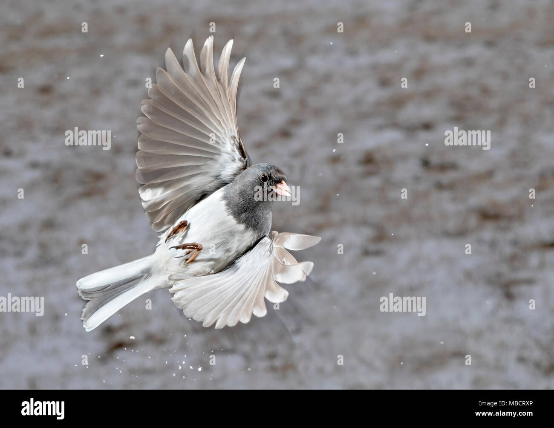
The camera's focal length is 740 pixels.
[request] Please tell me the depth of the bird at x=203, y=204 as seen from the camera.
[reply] Estimated at 0.448 metres.
